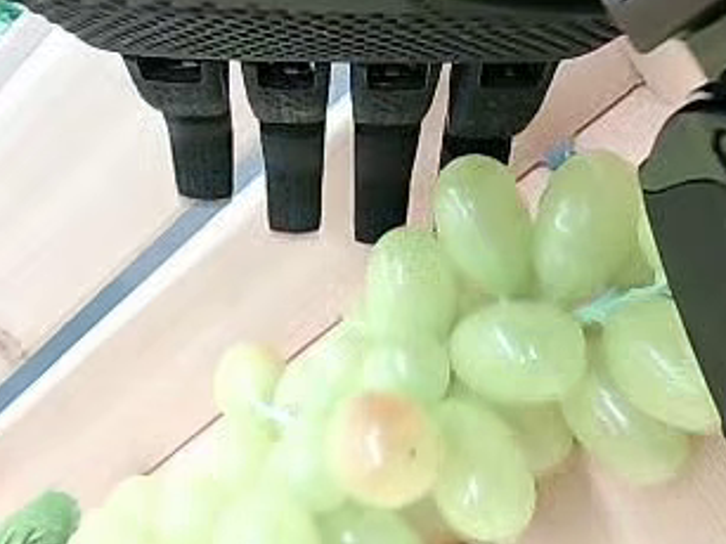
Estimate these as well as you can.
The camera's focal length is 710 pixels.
Report the depth value at pixel 483,199.
=> Around 14.3 cm
Report the depth value at pixel 398,486.
=> Around 12.5 cm
Report the depth value at pixel 13,159.
=> Around 21.9 cm
Report the depth value at pixel 377,408.
=> Around 12.9 cm
